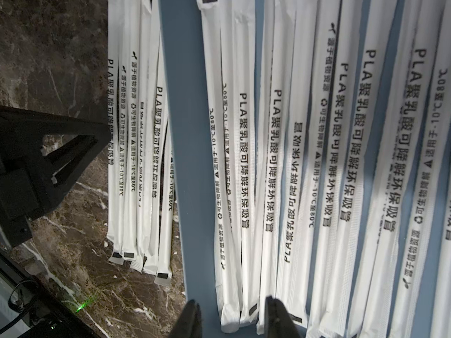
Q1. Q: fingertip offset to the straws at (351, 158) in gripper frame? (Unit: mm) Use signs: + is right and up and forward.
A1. [+70, +30, +68]

